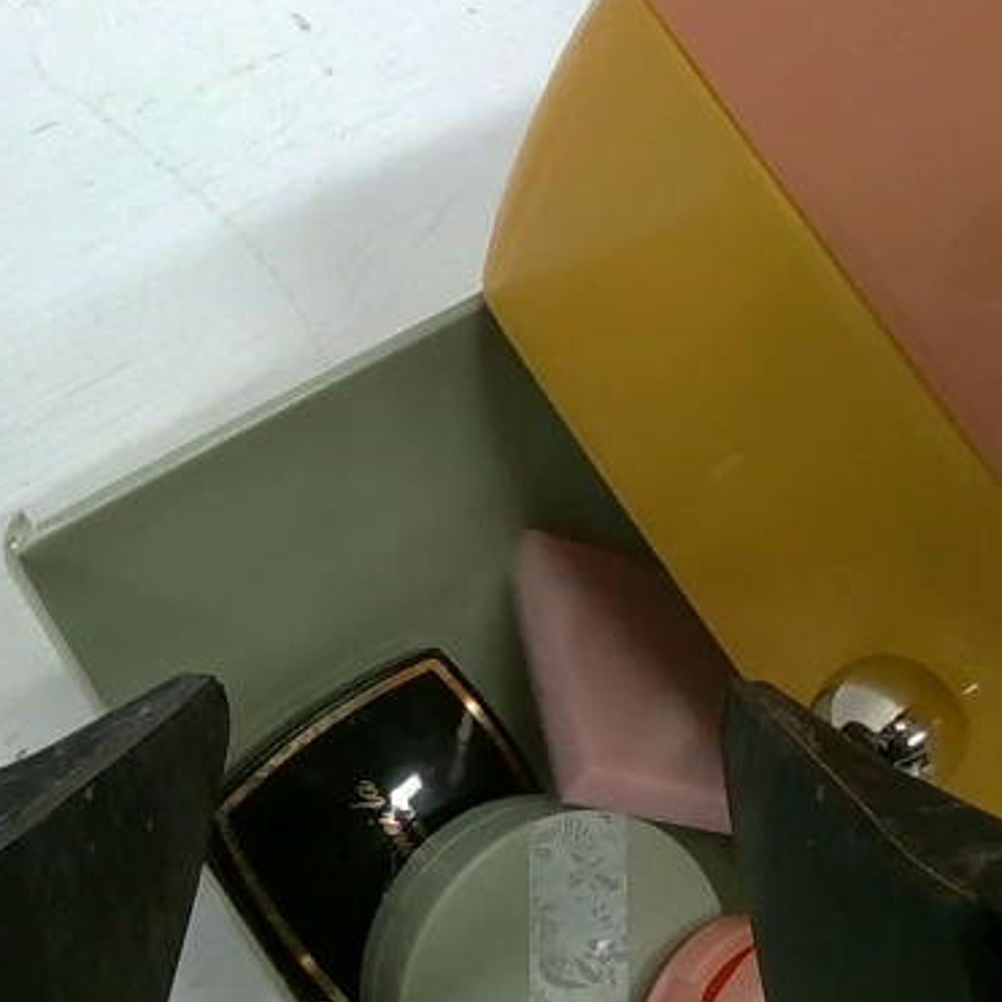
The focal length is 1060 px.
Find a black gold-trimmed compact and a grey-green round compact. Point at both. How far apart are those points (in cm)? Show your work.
Black gold-trimmed compact: pixel (320, 822), depth ~ 21.8 cm
Grey-green round compact: pixel (522, 935), depth ~ 20.5 cm
Difference across the image ~ 4.6 cm
Depth difference = 21.8 - 20.5 = 1.3 cm
Total distance = sqrt(difference across the image**2 + depth difference**2) = sqrt(4.6**2 + 1.3**2) = 4.8 cm
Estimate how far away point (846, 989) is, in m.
0.095
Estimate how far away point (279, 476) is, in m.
0.206
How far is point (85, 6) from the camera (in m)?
0.313
